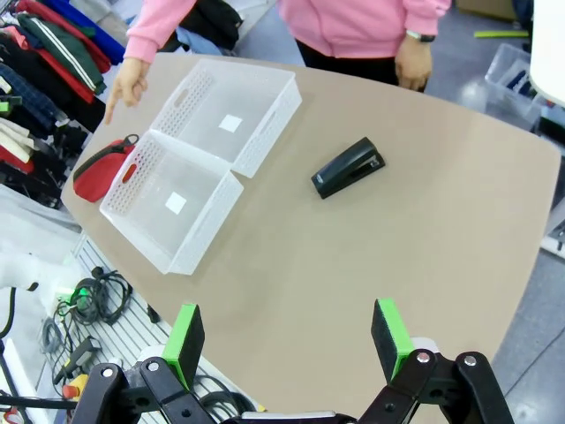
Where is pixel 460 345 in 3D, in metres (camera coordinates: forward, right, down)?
(0.367, 0.242, 0.174)

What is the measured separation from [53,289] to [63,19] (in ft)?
4.983

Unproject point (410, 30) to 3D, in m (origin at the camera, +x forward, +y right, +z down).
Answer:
(0.513, 0.248, -0.363)

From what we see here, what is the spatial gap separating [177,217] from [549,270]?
4.858 feet

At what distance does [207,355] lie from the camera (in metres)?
0.508

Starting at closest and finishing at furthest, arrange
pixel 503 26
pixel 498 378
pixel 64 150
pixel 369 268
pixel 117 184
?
pixel 369 268
pixel 117 184
pixel 498 378
pixel 503 26
pixel 64 150

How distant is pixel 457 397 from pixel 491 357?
369 mm

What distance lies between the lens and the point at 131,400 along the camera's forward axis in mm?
85

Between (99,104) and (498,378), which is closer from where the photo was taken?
(498,378)

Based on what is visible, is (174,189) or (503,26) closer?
(174,189)

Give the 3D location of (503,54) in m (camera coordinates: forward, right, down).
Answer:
(1.267, 1.184, -0.878)

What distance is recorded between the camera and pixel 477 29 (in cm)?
153.3

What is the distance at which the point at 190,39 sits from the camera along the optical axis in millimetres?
1968

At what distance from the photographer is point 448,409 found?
8.6 cm

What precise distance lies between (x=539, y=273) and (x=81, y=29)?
2.679 meters

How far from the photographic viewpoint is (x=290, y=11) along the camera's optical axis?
641 mm

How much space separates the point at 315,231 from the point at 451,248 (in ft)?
0.700

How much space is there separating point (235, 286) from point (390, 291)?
25.5cm

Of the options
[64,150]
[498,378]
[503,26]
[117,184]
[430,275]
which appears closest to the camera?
[430,275]

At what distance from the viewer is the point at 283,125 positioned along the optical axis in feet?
1.976

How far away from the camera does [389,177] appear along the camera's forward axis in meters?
0.492

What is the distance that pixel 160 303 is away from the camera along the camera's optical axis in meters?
0.582

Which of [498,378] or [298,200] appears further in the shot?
[498,378]
